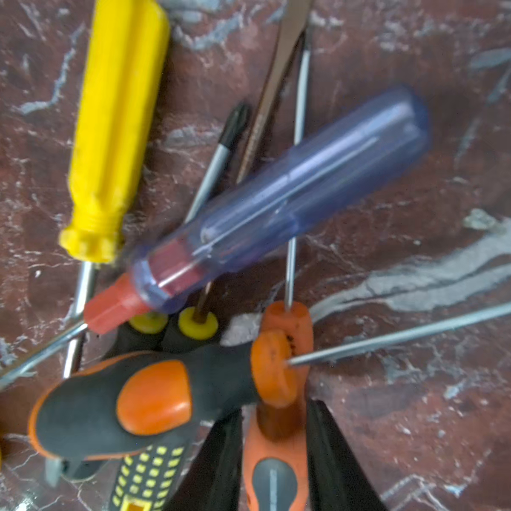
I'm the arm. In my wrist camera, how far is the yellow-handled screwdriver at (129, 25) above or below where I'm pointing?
You need 10.3 cm up.
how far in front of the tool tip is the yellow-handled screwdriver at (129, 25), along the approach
2.6 cm more.
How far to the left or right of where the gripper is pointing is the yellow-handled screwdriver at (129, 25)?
Just about 3.7 cm left.
